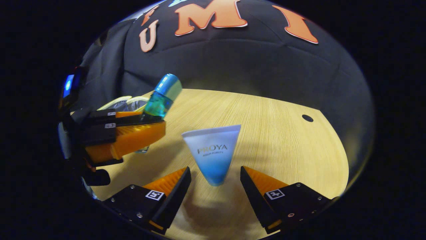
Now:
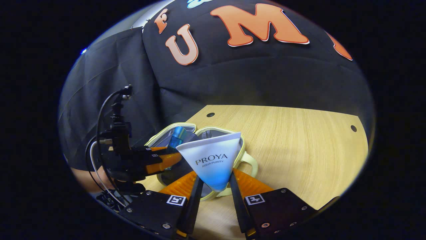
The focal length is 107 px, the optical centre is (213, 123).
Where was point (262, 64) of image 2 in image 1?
[198, 48]
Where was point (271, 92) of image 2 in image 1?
[205, 74]
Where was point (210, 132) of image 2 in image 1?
[139, 102]
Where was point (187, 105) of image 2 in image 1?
[142, 88]
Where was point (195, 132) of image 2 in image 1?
[127, 101]
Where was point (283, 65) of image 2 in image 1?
[216, 47]
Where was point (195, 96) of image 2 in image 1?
[150, 80]
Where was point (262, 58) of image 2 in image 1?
[198, 42]
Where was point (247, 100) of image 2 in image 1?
[186, 83]
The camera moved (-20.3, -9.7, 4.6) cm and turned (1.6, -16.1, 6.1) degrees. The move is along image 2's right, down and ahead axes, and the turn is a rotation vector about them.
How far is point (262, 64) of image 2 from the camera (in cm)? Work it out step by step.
In image 1: (198, 48)
Lens distortion: too large to triangulate
Estimated depth ~ 34.6 cm
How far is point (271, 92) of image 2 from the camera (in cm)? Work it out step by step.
In image 1: (205, 74)
Lens distortion: too large to triangulate
Estimated depth ~ 43.2 cm
